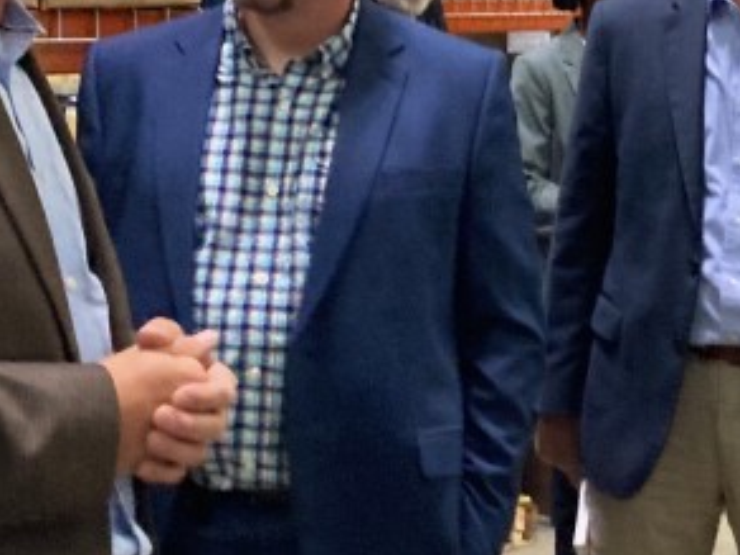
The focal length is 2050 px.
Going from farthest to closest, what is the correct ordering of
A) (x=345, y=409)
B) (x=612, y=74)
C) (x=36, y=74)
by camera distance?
(x=612, y=74), (x=345, y=409), (x=36, y=74)

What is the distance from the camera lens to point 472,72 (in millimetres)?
2649

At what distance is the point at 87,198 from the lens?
1918 millimetres

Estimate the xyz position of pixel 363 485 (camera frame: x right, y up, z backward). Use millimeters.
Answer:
(-6, -250, -2502)

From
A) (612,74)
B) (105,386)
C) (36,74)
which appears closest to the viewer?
(105,386)

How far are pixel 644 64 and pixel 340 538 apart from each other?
1.07m

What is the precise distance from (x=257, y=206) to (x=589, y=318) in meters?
0.89

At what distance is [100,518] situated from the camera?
1726mm

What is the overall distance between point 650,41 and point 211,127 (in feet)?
2.97

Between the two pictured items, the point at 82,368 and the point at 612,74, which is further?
the point at 612,74

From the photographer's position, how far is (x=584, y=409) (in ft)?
10.7

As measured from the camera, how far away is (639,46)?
3.22 m

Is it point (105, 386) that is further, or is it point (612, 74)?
point (612, 74)

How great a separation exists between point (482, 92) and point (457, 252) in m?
0.21

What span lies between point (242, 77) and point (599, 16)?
0.87m

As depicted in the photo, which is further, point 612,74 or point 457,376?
point 612,74

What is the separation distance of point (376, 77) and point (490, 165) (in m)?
0.19

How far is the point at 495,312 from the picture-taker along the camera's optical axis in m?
2.64

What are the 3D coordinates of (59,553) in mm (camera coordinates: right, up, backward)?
(-246, -221, -1703)

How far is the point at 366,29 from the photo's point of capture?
2.62 meters

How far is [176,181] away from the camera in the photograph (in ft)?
8.40

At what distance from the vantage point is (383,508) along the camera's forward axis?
2.51 metres

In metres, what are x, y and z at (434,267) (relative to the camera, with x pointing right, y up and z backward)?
(0.08, 0.01, -2.58)
